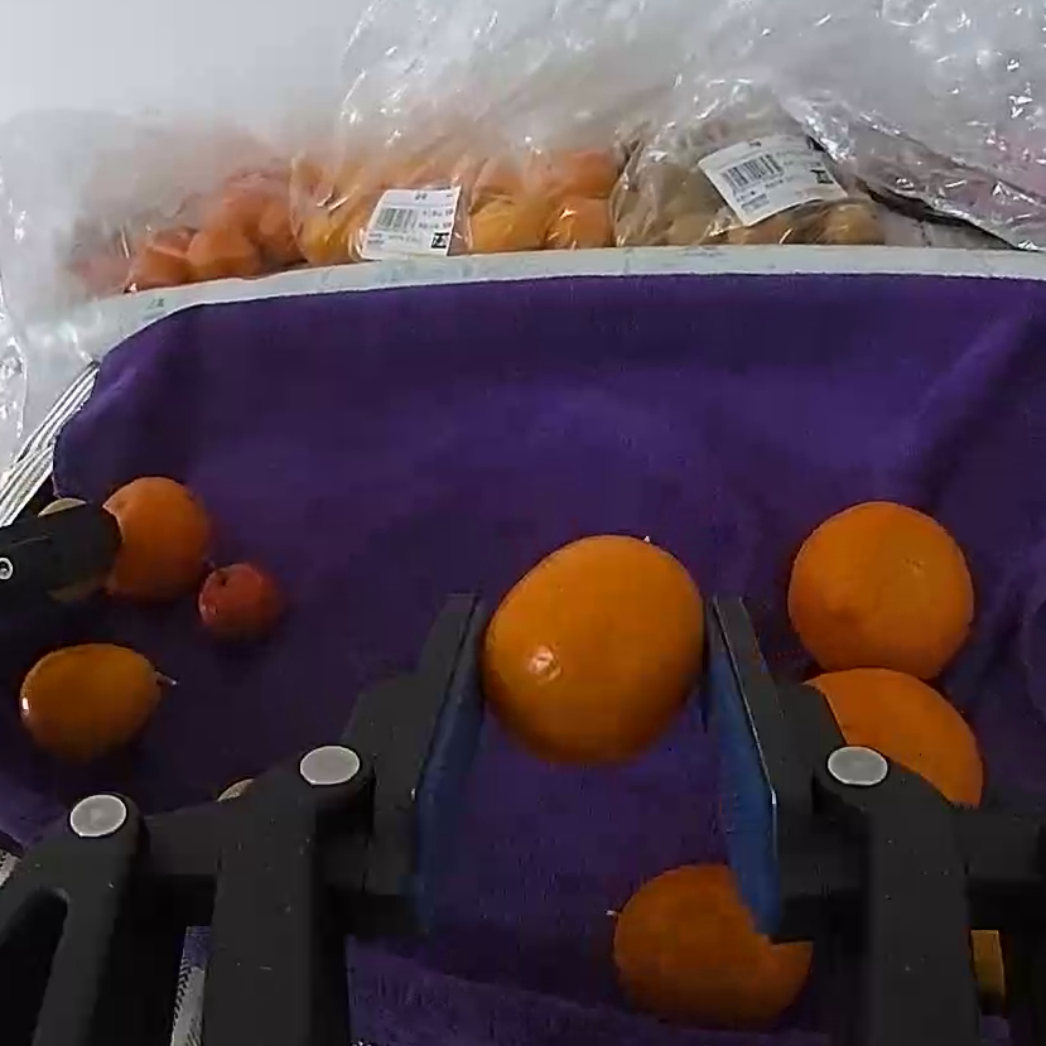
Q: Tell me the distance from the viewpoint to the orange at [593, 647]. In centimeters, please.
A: 10.1
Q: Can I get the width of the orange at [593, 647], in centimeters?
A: 3.4
